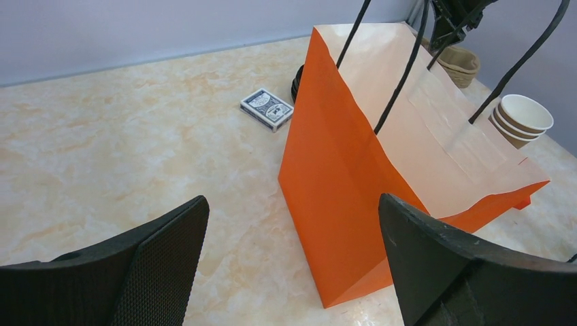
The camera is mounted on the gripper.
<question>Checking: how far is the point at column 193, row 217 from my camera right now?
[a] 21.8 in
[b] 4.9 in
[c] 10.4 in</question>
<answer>b</answer>
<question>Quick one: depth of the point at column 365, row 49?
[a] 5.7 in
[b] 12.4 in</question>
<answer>b</answer>
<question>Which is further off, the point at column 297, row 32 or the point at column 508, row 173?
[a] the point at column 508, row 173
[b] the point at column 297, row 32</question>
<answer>b</answer>
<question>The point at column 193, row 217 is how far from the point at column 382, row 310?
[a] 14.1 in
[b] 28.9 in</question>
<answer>a</answer>
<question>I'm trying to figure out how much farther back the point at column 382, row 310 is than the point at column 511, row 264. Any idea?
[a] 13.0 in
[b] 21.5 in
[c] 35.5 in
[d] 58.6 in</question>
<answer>a</answer>
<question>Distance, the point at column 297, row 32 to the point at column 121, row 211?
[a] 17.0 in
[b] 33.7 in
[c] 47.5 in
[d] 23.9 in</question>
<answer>d</answer>
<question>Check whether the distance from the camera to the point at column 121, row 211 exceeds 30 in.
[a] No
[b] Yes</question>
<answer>a</answer>
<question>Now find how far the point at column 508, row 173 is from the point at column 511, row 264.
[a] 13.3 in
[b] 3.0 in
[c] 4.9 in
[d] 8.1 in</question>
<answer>d</answer>
